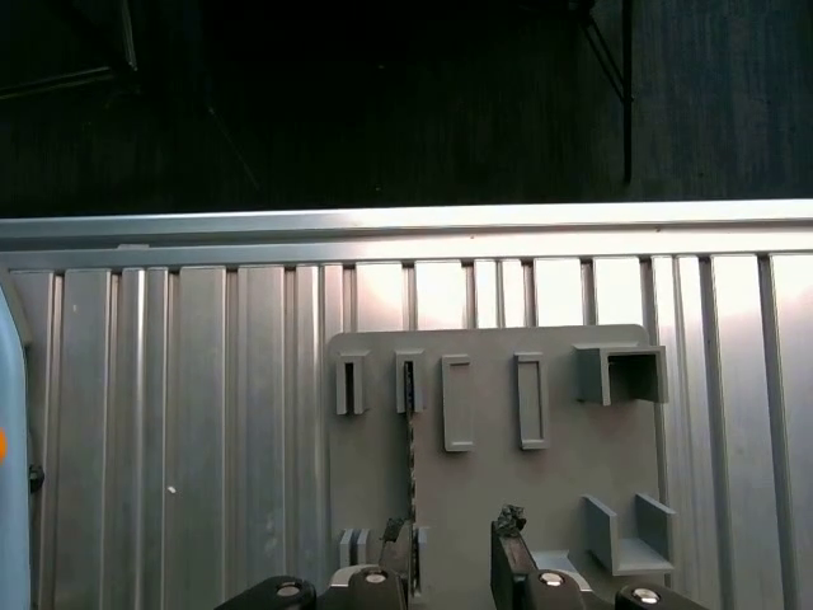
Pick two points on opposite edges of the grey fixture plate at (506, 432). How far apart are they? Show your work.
Physical span ≈ 20.9 cm
Opposite edges: (331, 474), (656, 463)
Apparent span = √((656 − 331)² + (474 − 463)²) = 325 px
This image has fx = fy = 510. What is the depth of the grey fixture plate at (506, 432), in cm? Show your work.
Distance from the camera = focal length × physical span / apparent span = 510 × 20.9 / 325 = 32.8 cm
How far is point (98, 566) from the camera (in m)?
0.325
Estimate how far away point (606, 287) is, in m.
0.336
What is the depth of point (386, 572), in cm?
12.6
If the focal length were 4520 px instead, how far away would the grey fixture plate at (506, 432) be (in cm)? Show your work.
Distance from the camera = focal length × physical span / apparent span = 4520 × 20.9 / 325 = 290.7 cm
